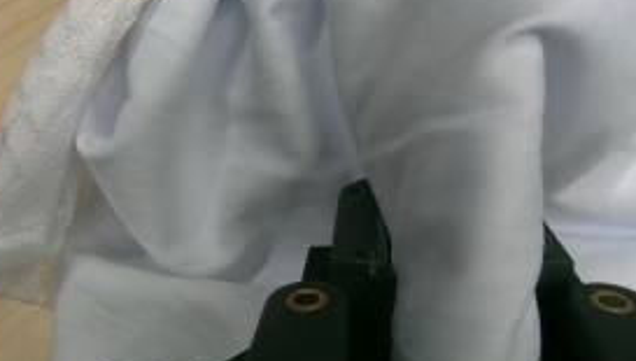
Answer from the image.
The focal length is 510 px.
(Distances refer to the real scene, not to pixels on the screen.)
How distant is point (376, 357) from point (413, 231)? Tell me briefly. I get 21mm.
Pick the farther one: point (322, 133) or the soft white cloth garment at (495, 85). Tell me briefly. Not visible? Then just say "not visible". That would be point (322, 133).
